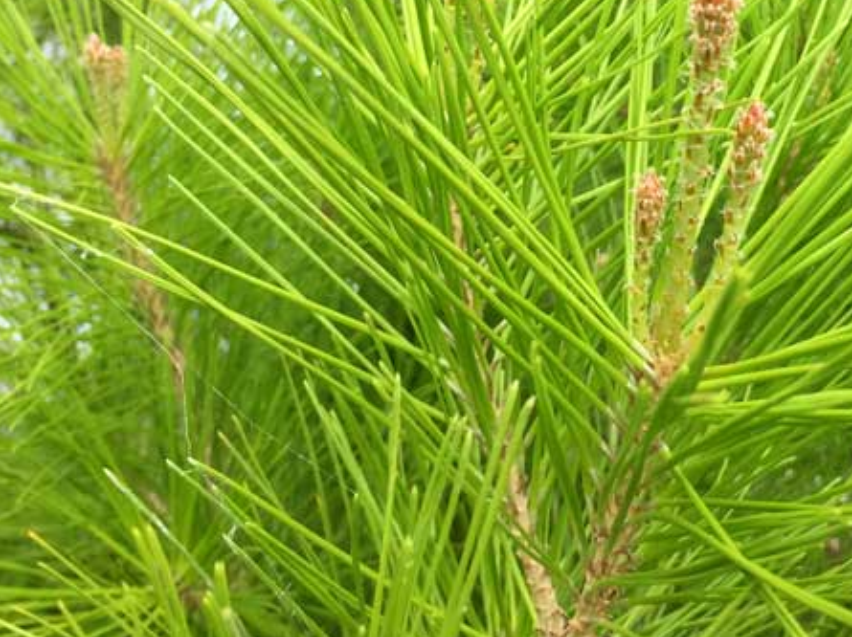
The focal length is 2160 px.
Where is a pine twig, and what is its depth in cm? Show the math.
Pixel: (127, 199)
Edge pixels: (92, 35), (184, 417)
Size in the image = sqrt((184 - 92)^2 + (417 - 35)^2) = 393 px
Actual size: about 9.0 cm
Distance from the camera = focal length * actual size / size in the image = 2160 * 9.0 / 393 = 49.5 cm
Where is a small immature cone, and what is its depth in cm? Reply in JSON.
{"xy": [695, 150], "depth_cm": 32.8}
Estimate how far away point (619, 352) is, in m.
0.343
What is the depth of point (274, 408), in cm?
49.2
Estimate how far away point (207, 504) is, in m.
0.480
